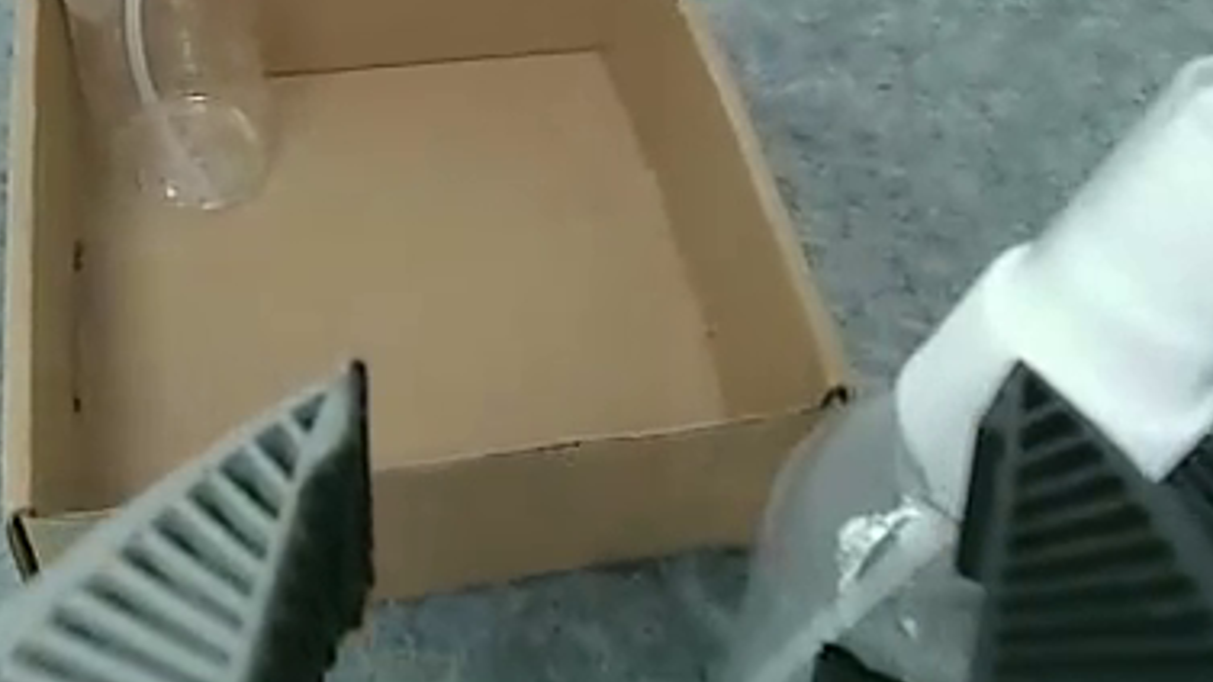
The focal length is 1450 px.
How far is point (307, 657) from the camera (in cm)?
10.2
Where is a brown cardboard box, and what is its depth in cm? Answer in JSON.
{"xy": [516, 207], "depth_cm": 41.6}
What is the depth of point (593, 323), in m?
0.39
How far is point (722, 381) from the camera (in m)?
0.38
